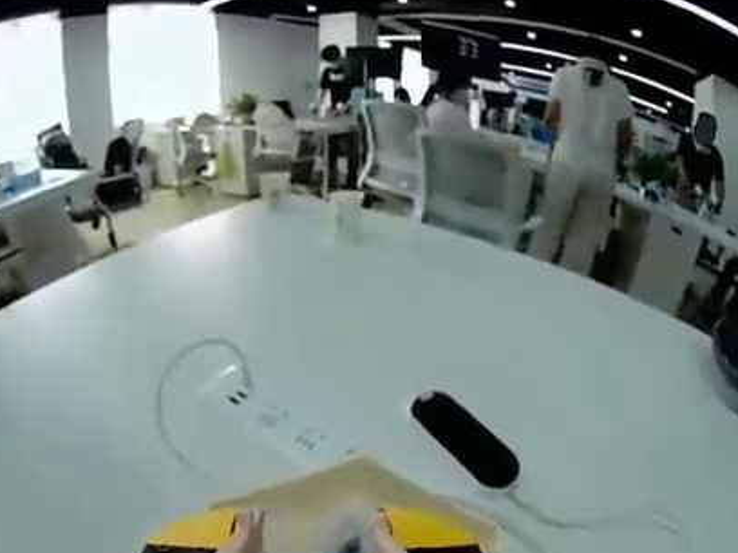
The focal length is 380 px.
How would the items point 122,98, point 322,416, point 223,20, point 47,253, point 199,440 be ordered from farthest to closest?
point 223,20
point 122,98
point 47,253
point 322,416
point 199,440

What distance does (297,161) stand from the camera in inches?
136.41

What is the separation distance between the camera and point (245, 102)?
364.8cm

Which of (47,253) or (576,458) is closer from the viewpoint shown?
(576,458)

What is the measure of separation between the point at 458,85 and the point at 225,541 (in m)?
2.366

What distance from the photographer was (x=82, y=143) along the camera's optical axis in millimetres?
3470

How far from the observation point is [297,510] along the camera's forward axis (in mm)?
226

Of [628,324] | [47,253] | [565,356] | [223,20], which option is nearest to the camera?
[565,356]

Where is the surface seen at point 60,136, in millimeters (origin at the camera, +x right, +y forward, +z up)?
(-3267, 3017, 1739)

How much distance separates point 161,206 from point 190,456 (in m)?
3.920

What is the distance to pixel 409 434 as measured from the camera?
12.38 inches

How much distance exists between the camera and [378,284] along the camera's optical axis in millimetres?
560

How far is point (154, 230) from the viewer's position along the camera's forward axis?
288.0 cm

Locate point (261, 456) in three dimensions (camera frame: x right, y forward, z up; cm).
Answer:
(-8.5, 27.7, -14.6)

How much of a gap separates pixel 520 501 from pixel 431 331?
9.46 inches

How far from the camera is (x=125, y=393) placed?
318 mm

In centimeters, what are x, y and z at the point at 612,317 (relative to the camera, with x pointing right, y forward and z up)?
(41.1, 54.7, -5.1)

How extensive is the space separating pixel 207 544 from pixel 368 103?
2213mm

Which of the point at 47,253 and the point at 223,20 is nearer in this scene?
the point at 47,253

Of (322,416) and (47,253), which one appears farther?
(47,253)

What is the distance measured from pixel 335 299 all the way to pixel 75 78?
4877 mm

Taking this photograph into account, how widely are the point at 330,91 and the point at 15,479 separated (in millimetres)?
4502

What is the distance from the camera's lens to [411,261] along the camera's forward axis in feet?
2.124
